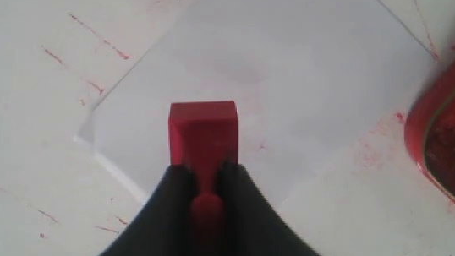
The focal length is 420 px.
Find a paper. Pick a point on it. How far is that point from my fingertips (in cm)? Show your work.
Where the fingertips would meet: at (205, 195), depth ≈ 12.0 cm
Paper: at (286, 39), depth ≈ 21.0 cm
Forward = object depth - fingertip depth = 21.0 - 12.0 = 9.0 cm
Right of the fingertips ≈ 4.2 cm
Down from the fingertips ≈ -5.5 cm
Distance = √(forward² + right² + down²) = √(9.0² + 4.2² + (-5.5)²) = 11.4 cm
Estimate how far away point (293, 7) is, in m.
0.208
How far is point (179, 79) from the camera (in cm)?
21.4
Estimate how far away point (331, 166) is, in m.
0.219
